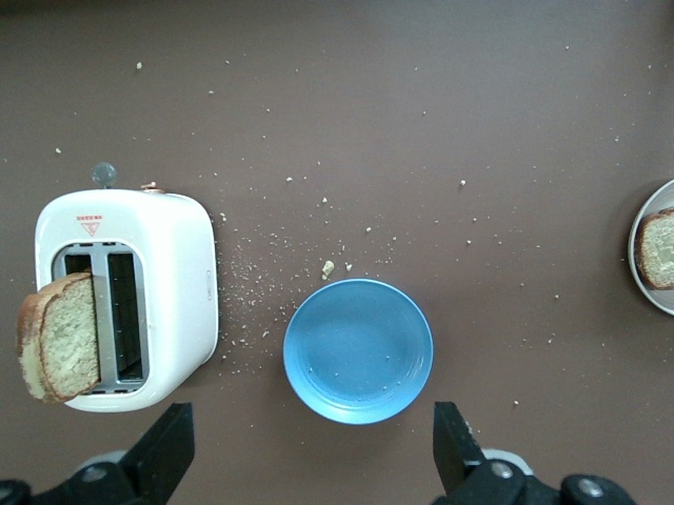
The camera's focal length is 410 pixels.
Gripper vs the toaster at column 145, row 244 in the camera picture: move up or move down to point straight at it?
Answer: up
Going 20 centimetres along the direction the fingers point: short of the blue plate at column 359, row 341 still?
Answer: yep
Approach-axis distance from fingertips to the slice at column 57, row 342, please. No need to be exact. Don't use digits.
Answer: eighteen centimetres
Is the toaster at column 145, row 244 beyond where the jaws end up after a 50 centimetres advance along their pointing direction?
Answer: nope
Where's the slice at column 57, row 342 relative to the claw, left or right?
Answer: left
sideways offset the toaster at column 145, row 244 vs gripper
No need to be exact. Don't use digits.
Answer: seventeen centimetres to the left
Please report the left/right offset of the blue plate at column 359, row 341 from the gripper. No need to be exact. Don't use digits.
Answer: four centimetres to the right
